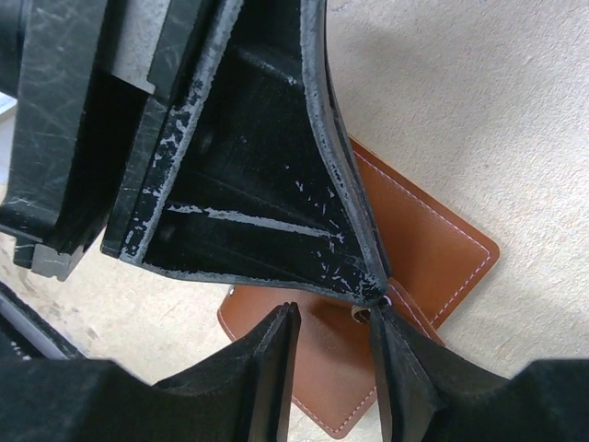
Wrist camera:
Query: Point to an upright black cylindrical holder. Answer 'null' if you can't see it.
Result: null
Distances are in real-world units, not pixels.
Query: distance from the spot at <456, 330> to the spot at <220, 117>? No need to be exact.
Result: 114 millimetres
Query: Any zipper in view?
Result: no
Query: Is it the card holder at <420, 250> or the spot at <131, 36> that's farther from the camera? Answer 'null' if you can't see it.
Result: The card holder at <420, 250> is the farther one.
